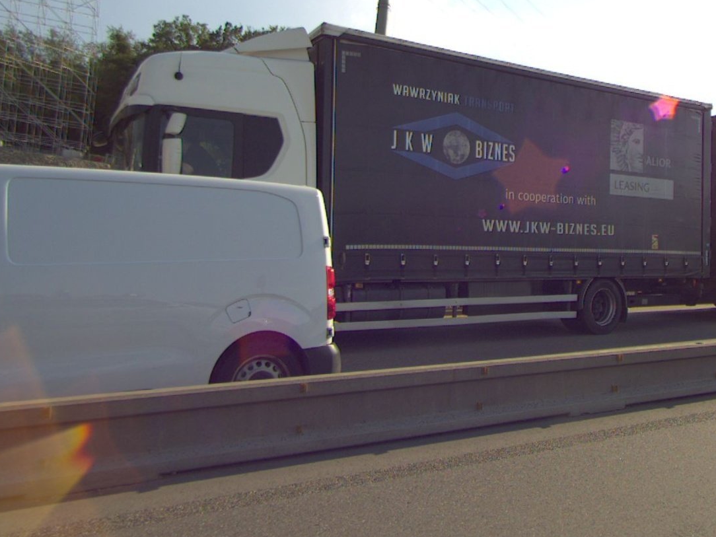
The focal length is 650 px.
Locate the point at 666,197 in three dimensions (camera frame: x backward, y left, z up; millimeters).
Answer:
(-10992, -5473, 1205)

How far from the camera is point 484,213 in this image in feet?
30.4

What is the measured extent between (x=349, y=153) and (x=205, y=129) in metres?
2.31

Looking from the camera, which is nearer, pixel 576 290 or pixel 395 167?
pixel 395 167

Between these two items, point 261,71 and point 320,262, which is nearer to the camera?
point 320,262

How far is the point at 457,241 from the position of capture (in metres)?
9.17

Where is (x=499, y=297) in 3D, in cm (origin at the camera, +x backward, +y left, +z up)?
(-951, -210, -42)

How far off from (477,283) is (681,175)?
491 cm

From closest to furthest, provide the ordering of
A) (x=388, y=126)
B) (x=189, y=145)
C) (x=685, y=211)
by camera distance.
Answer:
(x=189, y=145) < (x=388, y=126) < (x=685, y=211)

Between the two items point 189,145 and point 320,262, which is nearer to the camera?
point 320,262

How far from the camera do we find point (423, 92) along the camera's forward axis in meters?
8.72

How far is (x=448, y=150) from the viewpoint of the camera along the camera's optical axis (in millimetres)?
8965

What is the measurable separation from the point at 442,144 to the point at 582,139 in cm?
272

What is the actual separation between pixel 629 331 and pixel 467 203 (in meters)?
3.55

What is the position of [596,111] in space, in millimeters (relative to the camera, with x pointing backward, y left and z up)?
(-10131, -3872, 2455)

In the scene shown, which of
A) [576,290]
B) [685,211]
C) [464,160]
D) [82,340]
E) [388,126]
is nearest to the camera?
[82,340]

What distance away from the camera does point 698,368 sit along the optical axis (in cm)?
631

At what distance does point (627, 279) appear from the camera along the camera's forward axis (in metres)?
11.9

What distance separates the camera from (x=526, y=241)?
9645 mm

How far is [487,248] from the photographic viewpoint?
961 centimetres

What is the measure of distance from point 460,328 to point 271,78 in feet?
15.4

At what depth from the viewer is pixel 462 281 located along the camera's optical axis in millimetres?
9691

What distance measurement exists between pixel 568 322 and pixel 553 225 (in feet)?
6.13
